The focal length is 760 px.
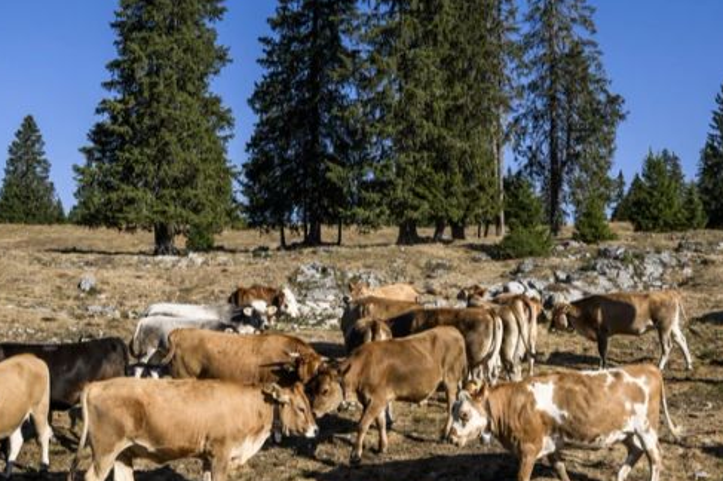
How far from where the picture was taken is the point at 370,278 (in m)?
28.9

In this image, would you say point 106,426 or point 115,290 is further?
point 115,290

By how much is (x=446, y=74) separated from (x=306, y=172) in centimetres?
907

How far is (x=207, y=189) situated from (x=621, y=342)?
24437 millimetres

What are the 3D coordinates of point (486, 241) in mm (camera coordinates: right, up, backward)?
(6532, -18, -39057)

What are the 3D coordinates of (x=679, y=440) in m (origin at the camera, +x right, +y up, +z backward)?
(5.15, -3.23, -11.98)

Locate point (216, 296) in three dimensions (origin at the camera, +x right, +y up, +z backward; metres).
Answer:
(-4.95, -1.89, -26.94)

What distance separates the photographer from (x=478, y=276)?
29334mm

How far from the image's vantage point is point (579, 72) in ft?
136

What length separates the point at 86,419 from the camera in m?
9.25

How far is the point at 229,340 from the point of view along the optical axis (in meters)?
13.4

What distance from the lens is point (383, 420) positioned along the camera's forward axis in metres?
11.9

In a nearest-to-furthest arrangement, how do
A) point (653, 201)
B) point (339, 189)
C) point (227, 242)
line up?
point (339, 189) → point (653, 201) → point (227, 242)

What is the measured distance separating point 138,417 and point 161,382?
0.54 metres

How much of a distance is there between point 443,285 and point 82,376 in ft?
56.3

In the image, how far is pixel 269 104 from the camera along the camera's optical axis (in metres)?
41.9

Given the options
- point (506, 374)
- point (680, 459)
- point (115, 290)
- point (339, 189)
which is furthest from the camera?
point (339, 189)

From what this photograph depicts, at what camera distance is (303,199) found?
134 ft

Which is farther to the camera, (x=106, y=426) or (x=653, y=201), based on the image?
(x=653, y=201)

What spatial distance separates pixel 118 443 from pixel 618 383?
6.28m

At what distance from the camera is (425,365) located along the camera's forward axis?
1243 cm

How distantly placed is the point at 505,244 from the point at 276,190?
46.0ft

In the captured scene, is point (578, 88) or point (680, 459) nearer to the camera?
point (680, 459)
